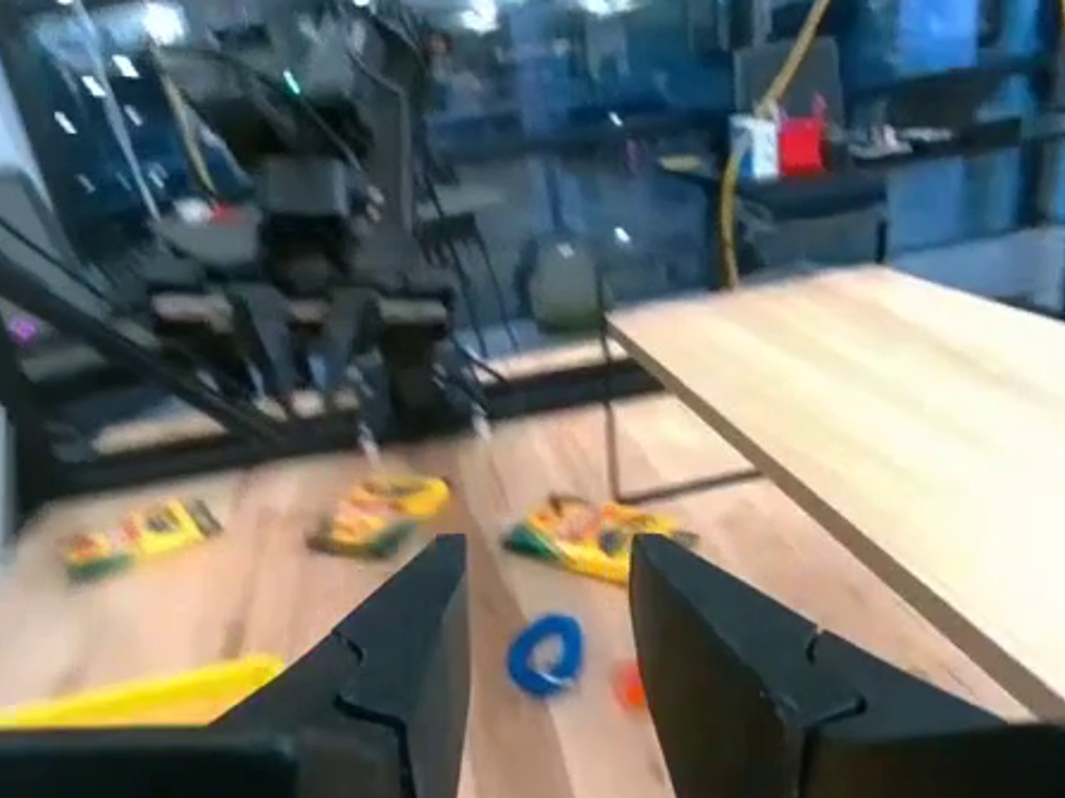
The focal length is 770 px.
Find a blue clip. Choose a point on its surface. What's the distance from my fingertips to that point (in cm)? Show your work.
Where the fingertips would meet: pixel (572, 563), depth ~ 10.9 cm
Blue clip: pixel (546, 680), depth ~ 40.8 cm
Ahead = object depth - fingertip depth = 40.8 - 10.9 = 29.9 cm
Right of the fingertips ~ 1.5 cm
Down from the fingertips ~ 11.3 cm
Straight-line distance = sqrt(ahead**2 + right**2 + down**2) = sqrt(29.9**2 + 1.5**2 + 11.3**2) = 32.0 cm
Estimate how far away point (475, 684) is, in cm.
42.1
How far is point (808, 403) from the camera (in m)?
0.354
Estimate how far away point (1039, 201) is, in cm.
355.3
